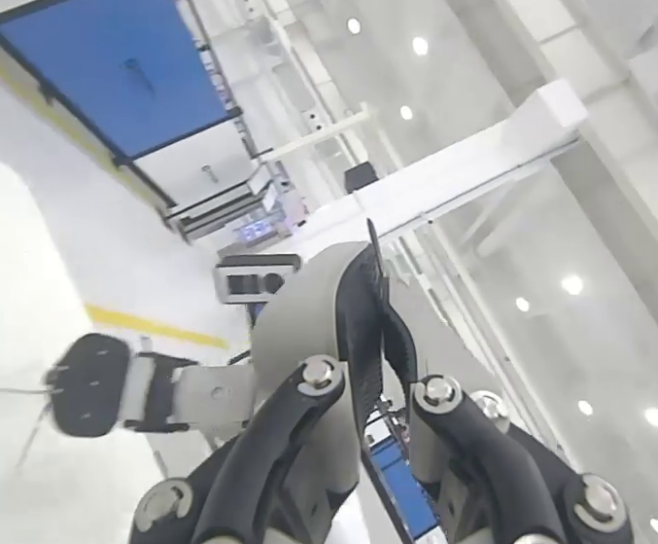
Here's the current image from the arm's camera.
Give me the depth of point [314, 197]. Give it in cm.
roughly 517.4 cm

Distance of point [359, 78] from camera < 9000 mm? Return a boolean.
true

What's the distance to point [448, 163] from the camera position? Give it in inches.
roughly 112.2 in

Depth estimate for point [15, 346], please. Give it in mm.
roughly 501 mm

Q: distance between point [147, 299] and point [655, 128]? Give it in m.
roughly 3.449 m

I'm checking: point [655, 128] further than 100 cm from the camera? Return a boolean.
true

